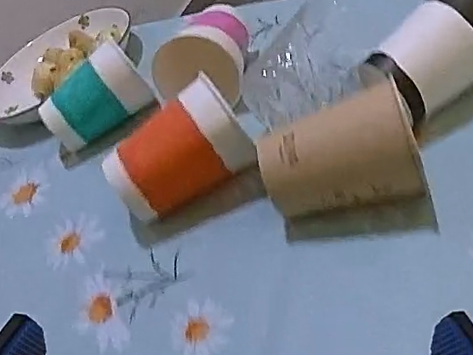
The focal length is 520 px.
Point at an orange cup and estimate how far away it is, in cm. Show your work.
Location: (177, 152)
Edge pixels: (123, 197), (233, 113)
Apparent size = √((233 − 123)² + (197 − 113)²) = 138 px
Physical size ≈ 8.9 cm
Depth = focal length × physical size / apparent size = 520 × 8.9 / 138 = 33.5 cm
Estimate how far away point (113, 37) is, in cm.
56.5
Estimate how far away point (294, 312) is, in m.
0.277
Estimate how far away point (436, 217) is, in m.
0.286
